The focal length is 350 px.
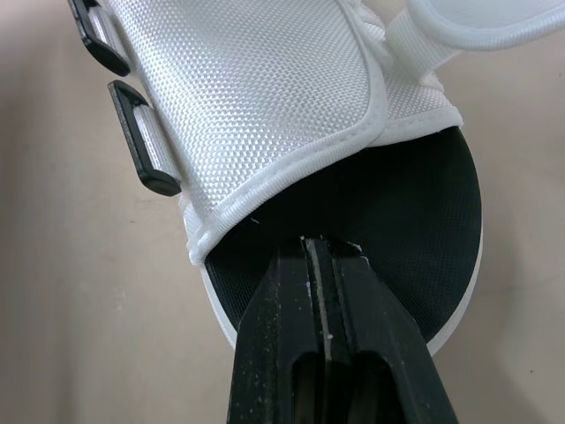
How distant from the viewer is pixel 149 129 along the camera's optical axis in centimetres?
9.8

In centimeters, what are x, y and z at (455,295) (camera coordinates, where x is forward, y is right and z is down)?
(9.3, 4.7, 2.3)

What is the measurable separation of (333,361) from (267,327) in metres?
0.01

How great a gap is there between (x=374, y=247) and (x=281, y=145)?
0.128 ft

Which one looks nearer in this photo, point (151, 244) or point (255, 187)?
point (255, 187)

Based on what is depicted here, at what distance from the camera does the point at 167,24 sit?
4.20 inches

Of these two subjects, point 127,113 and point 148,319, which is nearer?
point 127,113

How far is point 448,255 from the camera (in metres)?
0.10

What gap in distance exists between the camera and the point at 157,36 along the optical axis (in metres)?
0.11

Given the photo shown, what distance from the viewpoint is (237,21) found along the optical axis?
10.4 centimetres

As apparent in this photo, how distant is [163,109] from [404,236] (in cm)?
8.1

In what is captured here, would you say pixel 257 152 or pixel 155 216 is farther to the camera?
pixel 155 216

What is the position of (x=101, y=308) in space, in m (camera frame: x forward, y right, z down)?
(0.149, -0.079, 0.042)

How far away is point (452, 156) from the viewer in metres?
0.11

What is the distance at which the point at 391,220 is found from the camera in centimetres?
10.3

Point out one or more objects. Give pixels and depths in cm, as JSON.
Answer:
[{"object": "footbed", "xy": [388, 229], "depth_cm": 10.1}]

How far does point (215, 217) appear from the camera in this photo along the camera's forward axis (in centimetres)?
8.9

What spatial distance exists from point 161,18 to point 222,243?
0.07 metres
